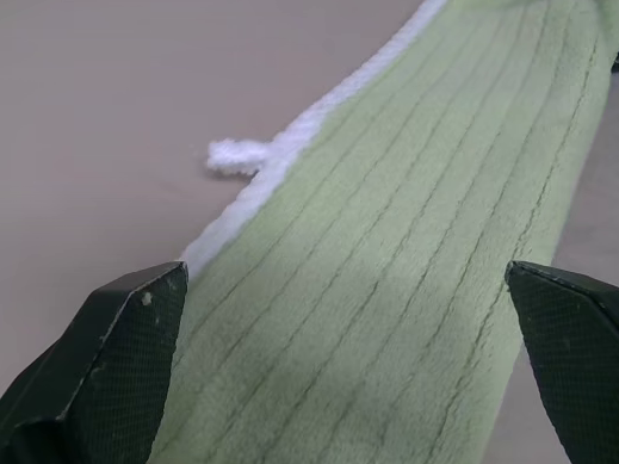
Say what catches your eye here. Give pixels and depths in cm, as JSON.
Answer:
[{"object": "small loop tag", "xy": [234, 156], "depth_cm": 19.6}]

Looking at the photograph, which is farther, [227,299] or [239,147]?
[239,147]

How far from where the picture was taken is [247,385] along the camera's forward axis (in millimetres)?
129

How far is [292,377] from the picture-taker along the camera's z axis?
0.132m

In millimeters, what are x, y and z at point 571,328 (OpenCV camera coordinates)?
(44, 16, 78)

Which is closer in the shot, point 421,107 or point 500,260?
point 500,260

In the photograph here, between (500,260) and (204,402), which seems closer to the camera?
(204,402)

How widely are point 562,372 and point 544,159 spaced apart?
0.145m

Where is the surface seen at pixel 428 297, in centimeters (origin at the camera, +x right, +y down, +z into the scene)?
(3.8, 2.1, 15.2)

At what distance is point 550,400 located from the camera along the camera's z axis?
3.36 inches

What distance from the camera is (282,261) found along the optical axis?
16.0cm

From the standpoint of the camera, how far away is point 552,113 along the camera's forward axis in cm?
22.2

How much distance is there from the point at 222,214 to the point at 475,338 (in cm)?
9.7

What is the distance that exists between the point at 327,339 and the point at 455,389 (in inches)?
1.53

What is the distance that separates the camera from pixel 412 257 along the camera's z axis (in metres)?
0.163

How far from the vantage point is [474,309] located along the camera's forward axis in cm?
15.1

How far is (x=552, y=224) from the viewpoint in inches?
7.11

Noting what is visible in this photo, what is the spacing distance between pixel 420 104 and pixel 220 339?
0.481 ft
